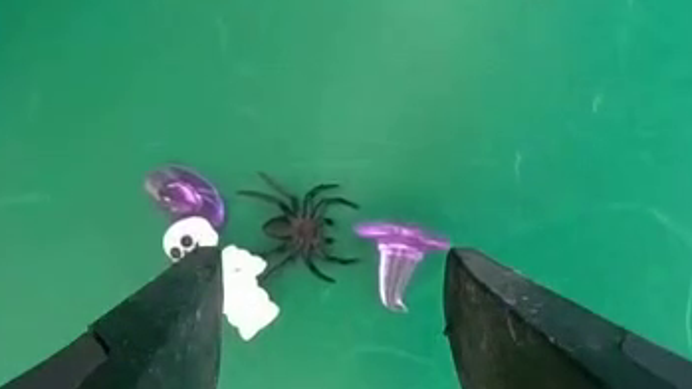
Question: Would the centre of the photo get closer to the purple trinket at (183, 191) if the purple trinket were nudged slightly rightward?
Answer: yes

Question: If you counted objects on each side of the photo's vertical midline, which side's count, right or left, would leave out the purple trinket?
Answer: right

